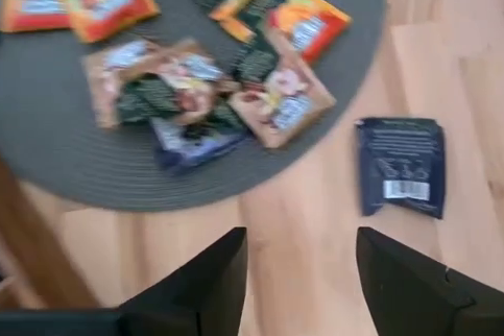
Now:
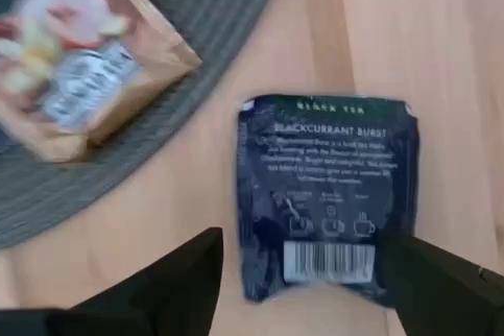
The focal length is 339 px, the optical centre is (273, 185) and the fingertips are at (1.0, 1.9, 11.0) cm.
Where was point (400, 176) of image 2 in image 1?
[437, 153]
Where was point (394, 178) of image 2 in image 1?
[435, 154]
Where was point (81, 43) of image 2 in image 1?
[288, 94]
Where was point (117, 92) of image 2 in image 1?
[301, 115]
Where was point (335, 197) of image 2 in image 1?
[406, 161]
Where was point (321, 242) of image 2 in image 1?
[402, 180]
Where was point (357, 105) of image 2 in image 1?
[412, 122]
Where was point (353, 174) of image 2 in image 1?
[414, 151]
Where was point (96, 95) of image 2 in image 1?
[294, 116]
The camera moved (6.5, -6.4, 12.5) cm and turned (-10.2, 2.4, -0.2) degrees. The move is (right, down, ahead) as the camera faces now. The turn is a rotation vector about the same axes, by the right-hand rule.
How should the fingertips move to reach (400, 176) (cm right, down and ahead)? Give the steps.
Same point in image 1: (437, 153)
Lens distortion: small
With the camera's turn undone = (437, 153) rotated by (10.2, -2.4, 0.2) degrees = (425, 92)
Shift in y = 92 - 176 = -84 px
Pixels from centre = 92 - 185 = -93 px
Depth = (focal length × move down - pixels from centre × move ahead) / shift = (339 × (-6.4) - (-93) × 12.5) / (-84) = (-2169.6 - (-1162.5)) / (-84) = -1007.1 / (-84) = 12.0 cm
Right of the camera = (x - centre x) × depth / focal length = (400 - 273) × 12.0 / 339 = 4.5 cm
Down from the camera = (y - centre y) × depth / focal length = (176 - 185) × 12.0 / 339 = -0.3 cm
From the fingertips = (right, down, depth) - fingertips = (4.5, -0.3, 12.0) - (1.0, 1.9, 11.0) = (3.5, -2.2, 1.0) cm
Between the fingers? no
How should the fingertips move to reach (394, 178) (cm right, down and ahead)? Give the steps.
Same point in image 1: (435, 154)
Lens distortion: small
With the camera's turn undone = (435, 154) rotated by (10.2, -2.4, 0.2) degrees = (423, 93)
Shift in y = 93 - 178 = -85 px
Pixels from centre = 93 - 185 = -92 px
Depth = (focal length × move down - pixels from centre × move ahead) / shift = (339 × (-6.4) - (-92) × 12.5) / (-85) = (-2169.6 - (-1150)) / (-85) = -1019.6 / (-85) = 12.0 cm
Right of the camera = (x - centre x) × depth / focal length = (394 - 273) × 12.0 / 339 = 4.3 cm
Down from the camera = (y - centre y) × depth / focal length = (178 - 185) × 12.0 / 339 = -0.2 cm
From the fingertips = (right, down, depth) - fingertips = (4.3, -0.2, 12.0) - (1.0, 1.9, 11.0) = (3.3, -2.1, 1.0) cm
Between the fingers? no
